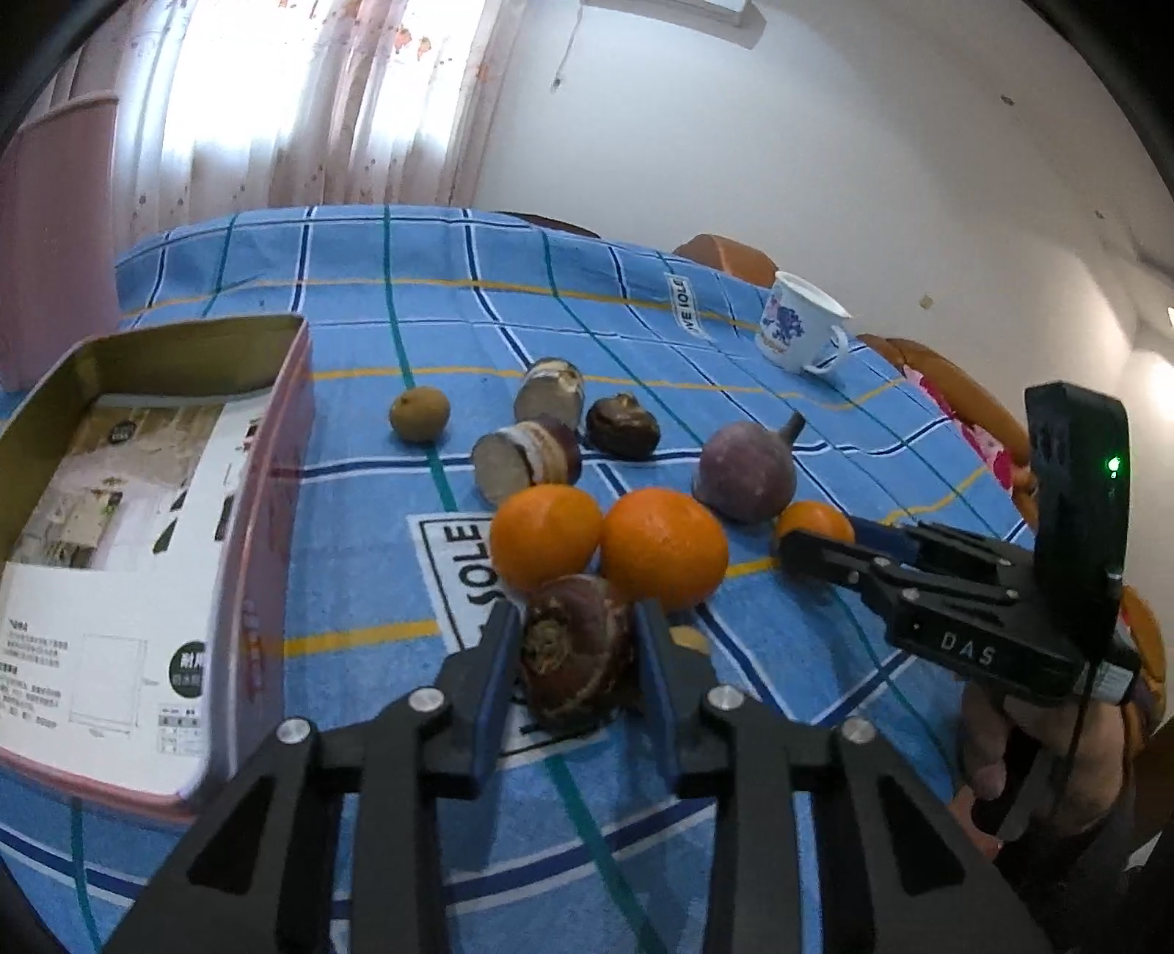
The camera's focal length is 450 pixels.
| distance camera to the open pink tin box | 0.125 m. |
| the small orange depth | 0.186 m. |
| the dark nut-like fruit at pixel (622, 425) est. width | 0.039 m. |
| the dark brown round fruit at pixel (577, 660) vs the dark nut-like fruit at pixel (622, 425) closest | The dark brown round fruit. |
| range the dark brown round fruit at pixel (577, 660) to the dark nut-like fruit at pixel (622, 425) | 0.136 m. |
